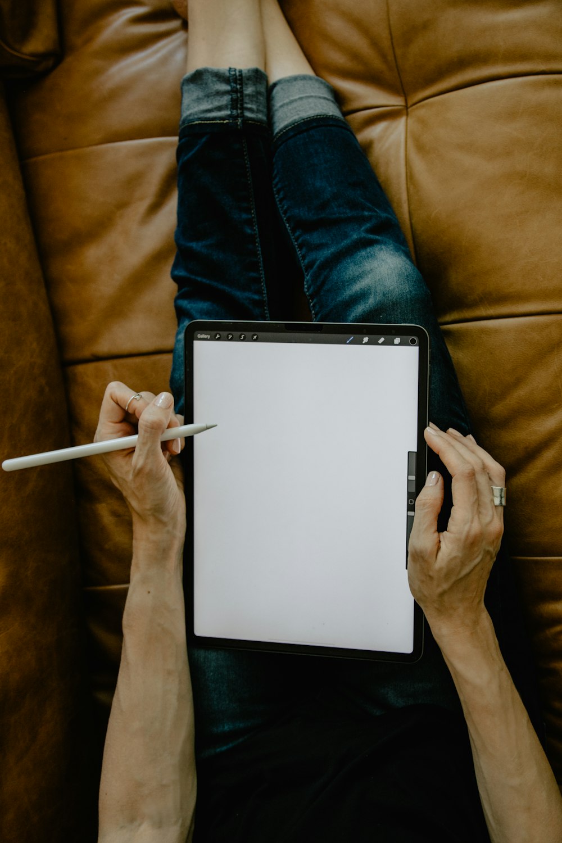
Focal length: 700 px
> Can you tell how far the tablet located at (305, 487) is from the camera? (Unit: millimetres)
Maybe 610 millimetres.
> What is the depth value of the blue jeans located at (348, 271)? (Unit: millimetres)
Roughly 640 millimetres.
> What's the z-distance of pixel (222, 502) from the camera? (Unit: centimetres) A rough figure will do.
Looks like 62 centimetres.
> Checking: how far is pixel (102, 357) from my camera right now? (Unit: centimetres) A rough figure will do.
Roughly 75 centimetres.
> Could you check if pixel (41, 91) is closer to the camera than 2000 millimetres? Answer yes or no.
Yes
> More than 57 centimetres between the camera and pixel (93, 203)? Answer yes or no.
Yes
